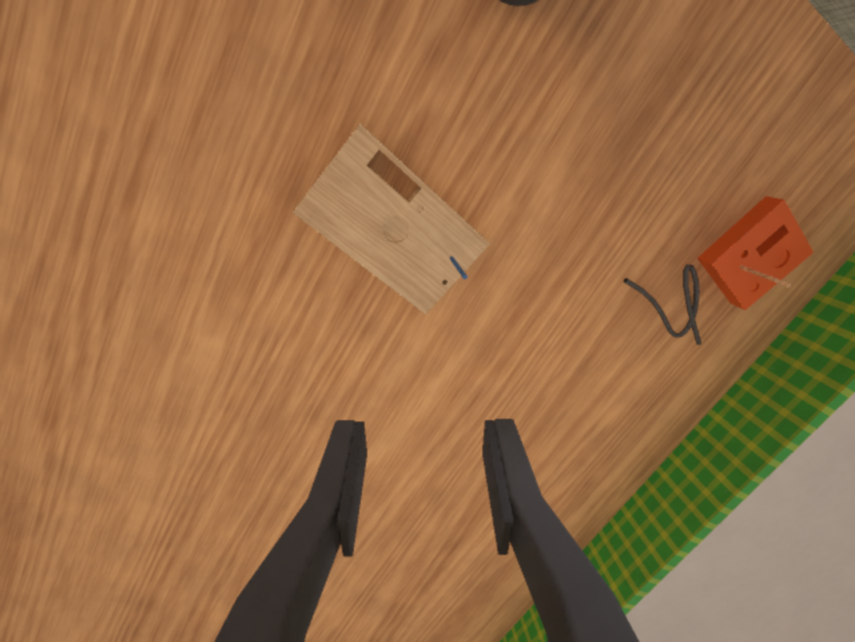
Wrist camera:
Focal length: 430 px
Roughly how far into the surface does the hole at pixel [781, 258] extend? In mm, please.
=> About 4 mm
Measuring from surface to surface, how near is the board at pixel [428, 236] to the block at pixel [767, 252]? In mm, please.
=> About 277 mm
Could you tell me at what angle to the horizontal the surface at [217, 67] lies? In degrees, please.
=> About 0 degrees
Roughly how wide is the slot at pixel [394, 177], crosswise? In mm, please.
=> About 19 mm
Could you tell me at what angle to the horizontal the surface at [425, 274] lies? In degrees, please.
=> About 0 degrees
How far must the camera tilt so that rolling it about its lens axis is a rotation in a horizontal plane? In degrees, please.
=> About 27 degrees
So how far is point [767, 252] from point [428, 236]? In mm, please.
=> About 418 mm
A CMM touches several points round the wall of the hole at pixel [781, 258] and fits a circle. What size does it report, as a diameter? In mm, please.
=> About 24 mm
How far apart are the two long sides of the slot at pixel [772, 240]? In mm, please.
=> About 15 mm
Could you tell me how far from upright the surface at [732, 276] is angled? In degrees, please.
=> About 89 degrees
